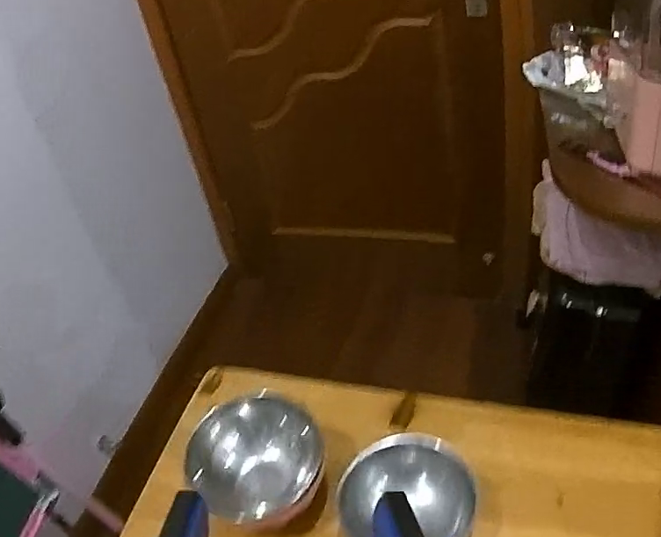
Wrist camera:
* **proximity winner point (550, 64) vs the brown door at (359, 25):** Point (550, 64)
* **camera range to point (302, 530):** 42cm
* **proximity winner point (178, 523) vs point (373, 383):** Point (178, 523)
